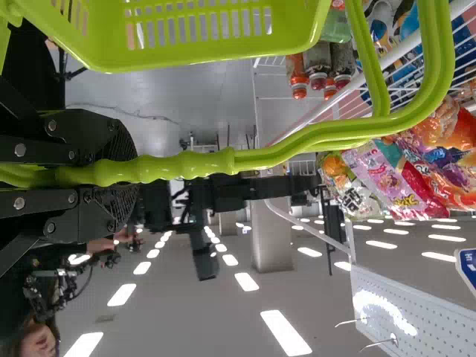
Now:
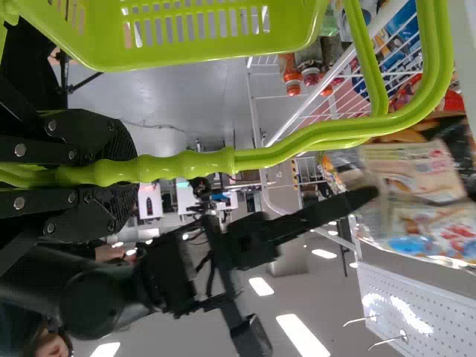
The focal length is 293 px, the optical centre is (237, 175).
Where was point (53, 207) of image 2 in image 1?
on the gripper
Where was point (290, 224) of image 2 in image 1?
moved
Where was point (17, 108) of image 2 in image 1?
on the gripper
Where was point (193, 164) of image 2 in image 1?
moved
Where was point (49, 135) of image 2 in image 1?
on the gripper
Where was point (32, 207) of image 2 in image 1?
on the gripper
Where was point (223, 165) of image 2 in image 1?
moved
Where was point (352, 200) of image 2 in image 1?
moved
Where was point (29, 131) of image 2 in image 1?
on the gripper
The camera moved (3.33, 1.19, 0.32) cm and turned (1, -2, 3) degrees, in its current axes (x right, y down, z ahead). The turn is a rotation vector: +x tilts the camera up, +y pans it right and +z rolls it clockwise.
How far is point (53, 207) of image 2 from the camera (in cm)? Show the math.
Match in image 1: it moves with the camera, so can't triangulate
Estimated depth ≈ 13.1 cm
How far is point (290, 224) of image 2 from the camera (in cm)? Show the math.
Match in image 1: it moved, so can't triangulate
Estimated depth ≈ 30.4 cm
